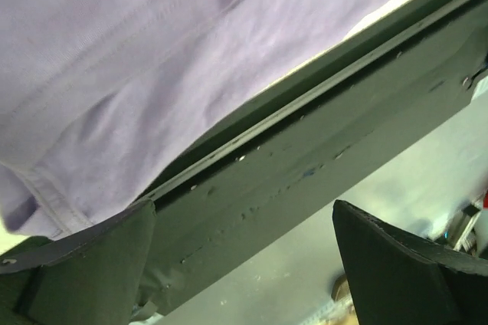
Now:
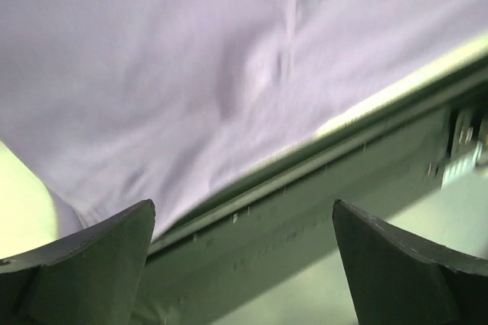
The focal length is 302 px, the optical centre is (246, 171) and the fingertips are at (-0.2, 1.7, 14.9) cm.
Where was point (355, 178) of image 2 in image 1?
[384, 96]
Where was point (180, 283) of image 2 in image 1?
[180, 243]
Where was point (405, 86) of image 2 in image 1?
out of view
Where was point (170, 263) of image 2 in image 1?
[165, 221]
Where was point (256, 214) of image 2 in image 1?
[267, 150]
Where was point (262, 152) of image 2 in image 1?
[276, 64]
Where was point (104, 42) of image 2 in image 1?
out of view
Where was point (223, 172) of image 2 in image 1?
[224, 95]
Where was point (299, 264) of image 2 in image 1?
[318, 205]
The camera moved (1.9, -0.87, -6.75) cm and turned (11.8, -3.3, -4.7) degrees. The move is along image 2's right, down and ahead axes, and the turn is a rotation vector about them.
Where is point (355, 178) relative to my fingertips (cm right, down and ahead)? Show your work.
In image 1: (384, 96)
Lens distortion: small
Without the rotation = (384, 96) rotated by (-11.8, 3.3, 4.7) degrees = (405, 171)
Disparity in x = 405 - 355 = 50 px
Pixels from centre = 405 - 246 = 159 px
Depth = (focal length * move right - pixels from centre * move ahead) / disparity = (302 * 1.9 - 159 * (-6.75)) / 50 = (573.8 - (-1073.25)) / 50 = 1647.05 / 50 = 32.9 cm
Right of the camera ≈ 11.9 cm
Down from the camera ≈ 0.9 cm
Offset = (right, down, depth) - fingertips = (11.9, 0.9, 32.9) - (-0.2, 1.7, 14.9) = (12.1, -0.8, 18.0) cm
Between the fingers? no
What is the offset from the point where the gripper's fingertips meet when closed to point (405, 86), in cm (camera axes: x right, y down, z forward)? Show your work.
In image 1: out of view, so can't triangulate
Estimated depth ≈ 29.2 cm
Right of the camera ≈ 15.6 cm
Down from the camera ≈ -8.2 cm
Offset = (right, down, depth) - fingertips = (15.6, -8.2, 29.2) - (-0.2, 1.7, 14.9) = (15.8, -9.9, 14.3) cm
Between the fingers? no
